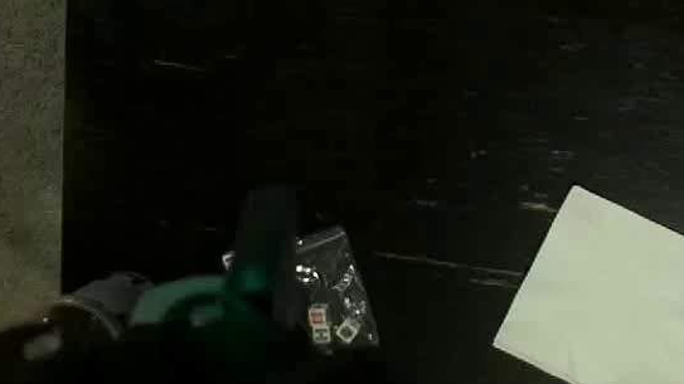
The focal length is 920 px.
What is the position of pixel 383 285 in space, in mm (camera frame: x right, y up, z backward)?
(38, -84, -848)

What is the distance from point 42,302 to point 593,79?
1.030 m

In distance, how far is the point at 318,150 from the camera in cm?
82.9

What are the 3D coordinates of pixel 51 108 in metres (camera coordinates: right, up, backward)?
(-0.435, 0.126, -1.395)

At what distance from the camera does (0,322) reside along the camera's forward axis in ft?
4.937

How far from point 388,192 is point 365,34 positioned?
0.464 ft

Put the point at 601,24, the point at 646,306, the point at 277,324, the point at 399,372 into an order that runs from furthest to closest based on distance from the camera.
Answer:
the point at 399,372 → the point at 646,306 → the point at 601,24 → the point at 277,324

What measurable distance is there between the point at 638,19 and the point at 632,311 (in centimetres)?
25.1

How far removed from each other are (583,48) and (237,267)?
2.171 feet

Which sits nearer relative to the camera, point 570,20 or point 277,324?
point 277,324

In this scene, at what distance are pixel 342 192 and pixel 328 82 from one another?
0.100 m

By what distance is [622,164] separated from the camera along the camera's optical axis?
0.765 metres

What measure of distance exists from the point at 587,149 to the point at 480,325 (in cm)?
18.7

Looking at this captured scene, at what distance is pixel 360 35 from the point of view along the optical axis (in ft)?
2.593

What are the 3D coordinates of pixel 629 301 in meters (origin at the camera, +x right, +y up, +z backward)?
(0.247, -0.093, -0.796)

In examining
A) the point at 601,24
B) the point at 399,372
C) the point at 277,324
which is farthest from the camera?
the point at 399,372

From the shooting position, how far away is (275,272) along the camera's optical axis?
0.435ft

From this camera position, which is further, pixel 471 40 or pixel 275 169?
pixel 275 169

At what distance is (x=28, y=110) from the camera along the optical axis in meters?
1.401

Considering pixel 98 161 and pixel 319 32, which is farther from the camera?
pixel 98 161

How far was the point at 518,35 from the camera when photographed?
2.480ft

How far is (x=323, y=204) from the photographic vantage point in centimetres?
84.2

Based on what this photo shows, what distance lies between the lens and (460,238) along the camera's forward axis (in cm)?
81.9
